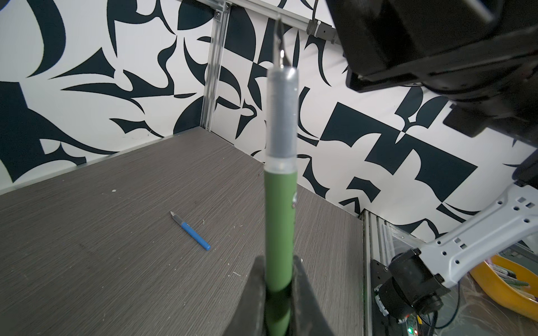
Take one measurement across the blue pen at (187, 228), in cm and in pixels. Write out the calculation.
Real span ≈ 12.3 cm
Edges: (170, 212), (209, 249)
Span in pixels = √((209 - 170)² + (249 - 212)²) = 54 px
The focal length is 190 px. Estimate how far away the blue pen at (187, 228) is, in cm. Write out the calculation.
Depth = focal length × real span / span in pixels = 190 × 12.3 / 54 = 43.3 cm
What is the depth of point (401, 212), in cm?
65.2
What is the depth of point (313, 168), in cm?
72.2
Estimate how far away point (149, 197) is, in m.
0.444
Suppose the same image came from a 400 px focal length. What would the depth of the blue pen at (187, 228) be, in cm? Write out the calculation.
Depth = focal length × real span / span in pixels = 400 × 12.3 / 54 = 91.1 cm
